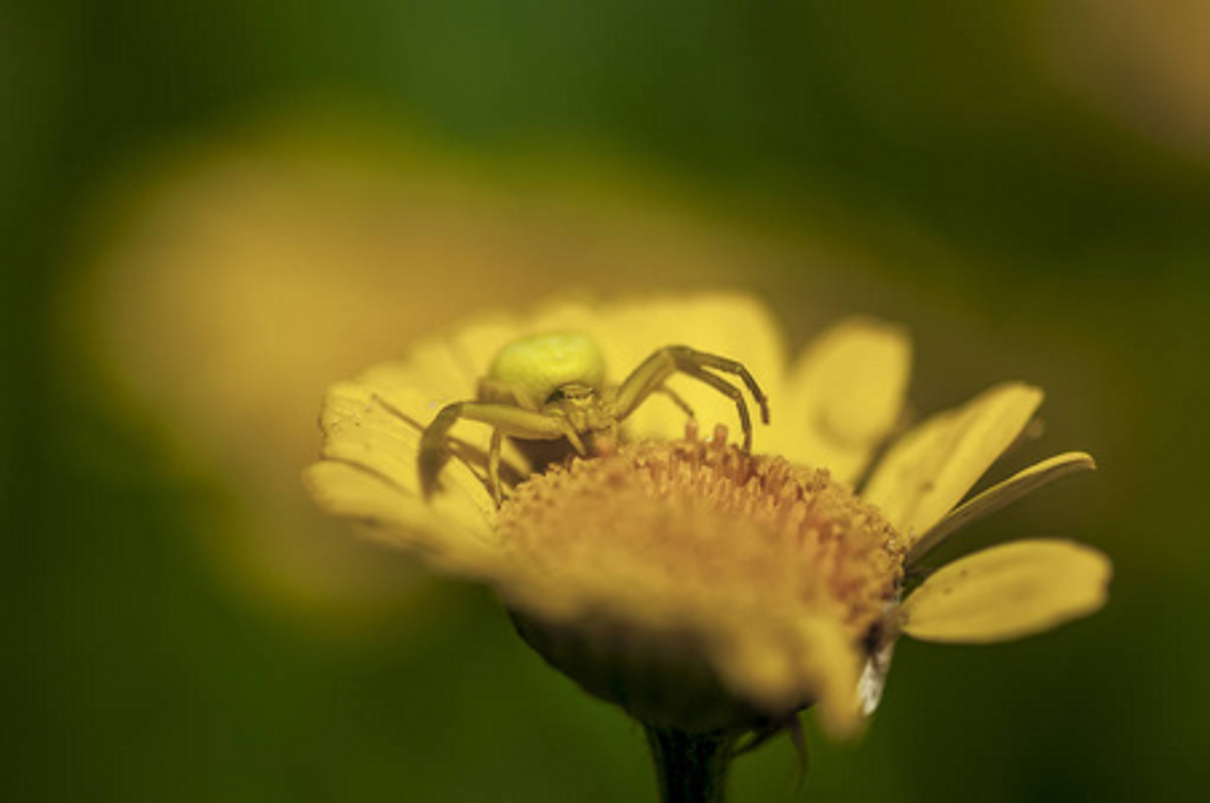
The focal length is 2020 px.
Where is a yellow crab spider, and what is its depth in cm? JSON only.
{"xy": [571, 397], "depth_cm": 9.7}
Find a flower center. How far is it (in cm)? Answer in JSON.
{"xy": [708, 536], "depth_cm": 8.2}
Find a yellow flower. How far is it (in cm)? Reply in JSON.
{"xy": [716, 520], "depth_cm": 8.4}
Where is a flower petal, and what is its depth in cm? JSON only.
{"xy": [1007, 592], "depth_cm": 7.8}
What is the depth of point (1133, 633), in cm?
12.8
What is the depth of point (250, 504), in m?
0.132
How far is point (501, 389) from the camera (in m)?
0.097
